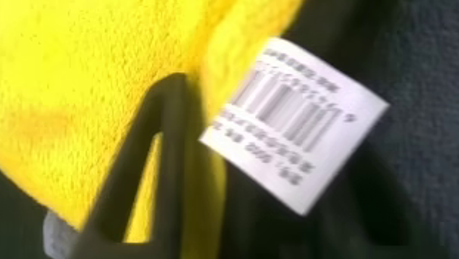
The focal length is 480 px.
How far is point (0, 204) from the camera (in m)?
0.28
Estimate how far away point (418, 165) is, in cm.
11.6
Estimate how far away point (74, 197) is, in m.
0.14
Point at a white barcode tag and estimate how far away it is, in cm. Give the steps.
Location: (297, 122)
Edge pixels: (243, 84), (346, 162)
Span in the image = sqrt((346 - 243)**2 + (162 - 84)**2) = 129 px
True span ~ 2.2 cm
Depth = focal length * true span / span in the image = 480 * 2.2 / 129 = 8.2 cm
